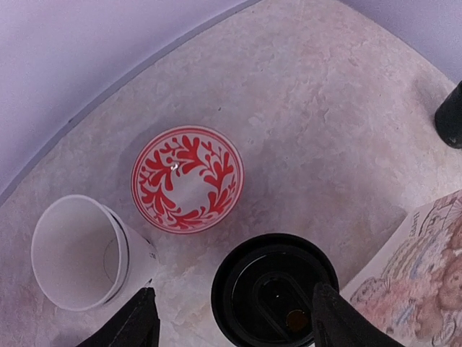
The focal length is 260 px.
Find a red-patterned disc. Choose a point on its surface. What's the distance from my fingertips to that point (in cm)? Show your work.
Where the fingertips would meet: pixel (234, 300), depth ≈ 9.4 cm
Red-patterned disc: pixel (188, 173), depth ≈ 29.6 cm
Ahead = object depth − fingertip depth = 29.6 − 9.4 = 20.2 cm
Right of the fingertips ≈ -5.1 cm
Down from the fingertips ≈ -5.2 cm
Distance = √(ahead² + right² + down²) = √(20.2² + (-5.1)² + (-5.2)²) = 21.5 cm
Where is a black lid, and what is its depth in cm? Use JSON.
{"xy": [265, 281], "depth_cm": 15.2}
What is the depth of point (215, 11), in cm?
43.4
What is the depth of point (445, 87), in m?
0.362
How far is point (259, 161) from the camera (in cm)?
31.4
